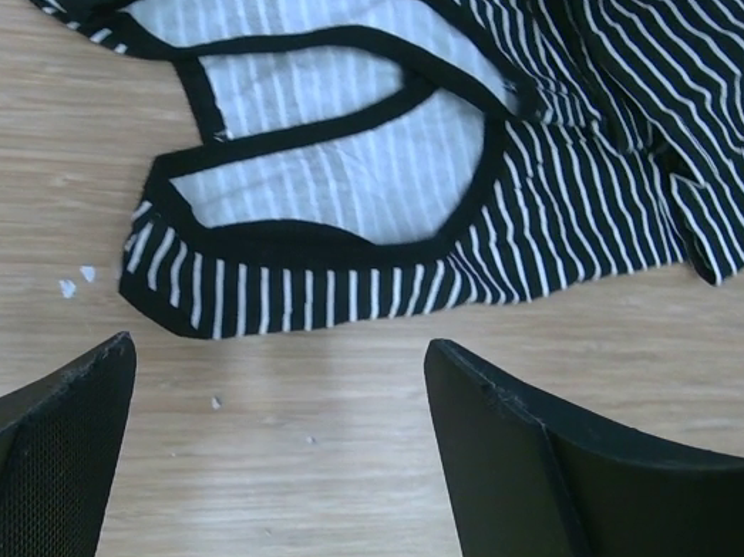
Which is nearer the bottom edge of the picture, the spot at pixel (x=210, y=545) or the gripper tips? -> the spot at pixel (x=210, y=545)
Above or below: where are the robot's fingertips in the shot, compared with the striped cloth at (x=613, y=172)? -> below
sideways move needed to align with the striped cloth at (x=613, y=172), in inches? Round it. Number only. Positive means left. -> -7
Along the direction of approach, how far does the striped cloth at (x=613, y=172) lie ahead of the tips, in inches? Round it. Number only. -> 6
